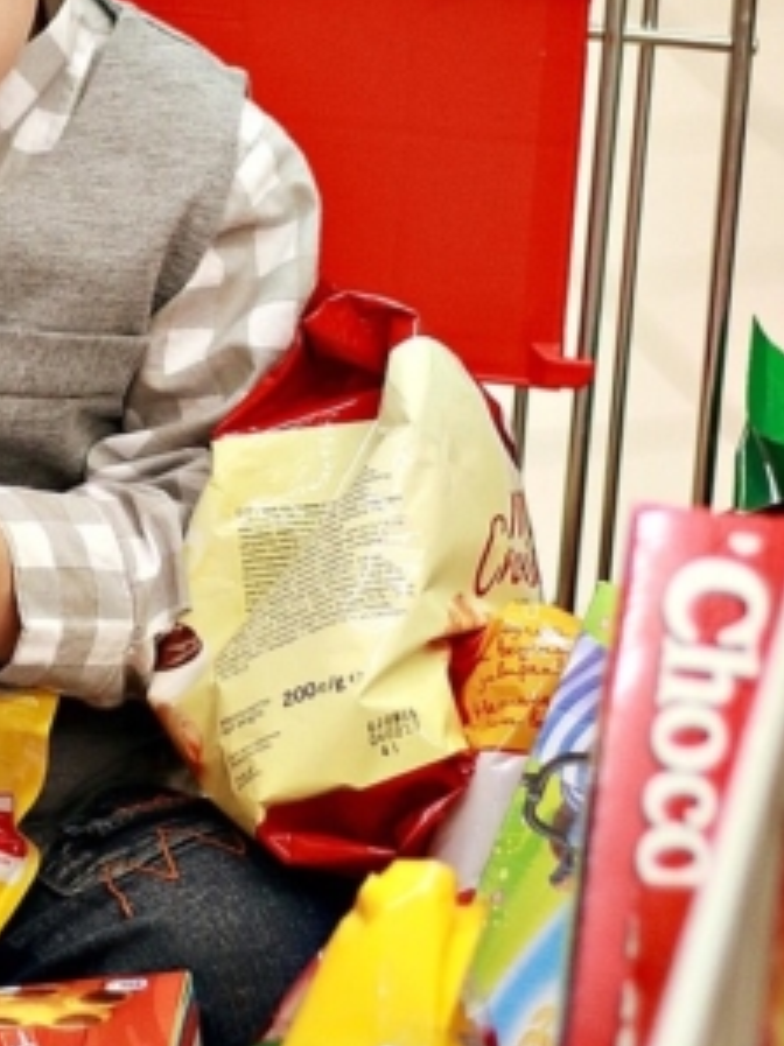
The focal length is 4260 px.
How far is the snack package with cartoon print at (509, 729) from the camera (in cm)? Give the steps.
Opposite edges: (538, 603), (434, 858)
Real span ~ 9.8 cm
Apparent span = sqrt((538 - 434)**2 + (858 - 603)**2) = 275 px
Distance = focal length * real span / apparent span = 4260 * 9.8 / 275 = 151.8 cm
